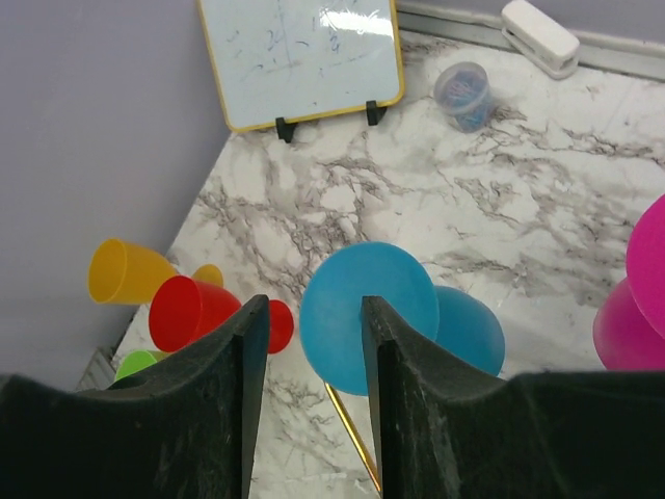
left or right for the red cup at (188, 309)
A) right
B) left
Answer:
B)
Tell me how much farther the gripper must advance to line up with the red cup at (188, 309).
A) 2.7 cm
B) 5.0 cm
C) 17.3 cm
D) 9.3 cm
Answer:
C)
